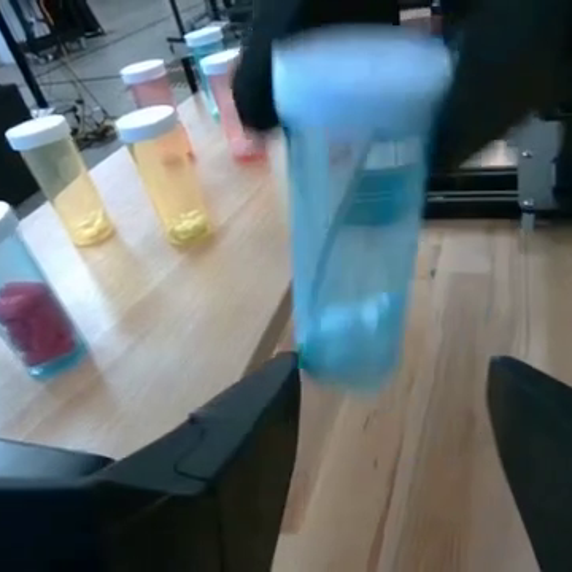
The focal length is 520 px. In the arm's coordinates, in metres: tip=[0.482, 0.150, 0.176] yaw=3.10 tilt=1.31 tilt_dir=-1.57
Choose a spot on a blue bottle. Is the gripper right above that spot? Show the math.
Blue bottle: pixel (359, 73)
Spot straight below the gripper: (405, 379)
Offset right in the image ≈ 0.000 m
Offset up in the image ≈ 0.005 m
Image right, in the arm's axes = (cos(yaw), sin(yaw)) = (cos(3.10), sin(3.10)) = (-0.999, 0.042)
Image up, in the arm's axes = (-sin(yaw), cos(yaw)) = (-0.042, -0.999)
Move = offset right × image right + offset up × image up = 0.000 × (-0.999, 0.042) + 0.005 × (-0.042, -0.999) = (0.000, -0.005) m
Target = tip + move = (0.482, 0.150) + (0.000, -0.005) = (0.482, 0.145) m
Length of the move = √(0.000² + (-0.005)²) = 0.005 m
Lined up (within 0.02 m)? 0.005 < 0.02, so yes
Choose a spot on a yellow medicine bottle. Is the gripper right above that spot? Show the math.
Yellow medicine bottle: pixel (151, 129)
Spot straight below the gripper: (405, 379)
Offset right in the image ≈ -0.095 m
Offset up in the image ≈ 0.139 m
Image right, in the arm's axes = (cos(yaw), sin(yaw)) = (cos(3.10), sin(3.10)) = (-0.999, 0.042)
Image up, in the arm's axes = (-sin(yaw), cos(yaw)) = (-0.042, -0.999)
Move = offset right × image right + offset up × image up = -0.095 × (-0.999, 0.042) + 0.139 × (-0.042, -0.999) = (0.089, -0.143) m
Target = tip + move = (0.482, 0.150) + (0.089, -0.143) = (0.571, 0.007) m
Length of the move = √(0.089² + (-0.143)²) = 0.168 m
Lined up (within 0.02 m)? 0.168 ≥ 0.02, so no
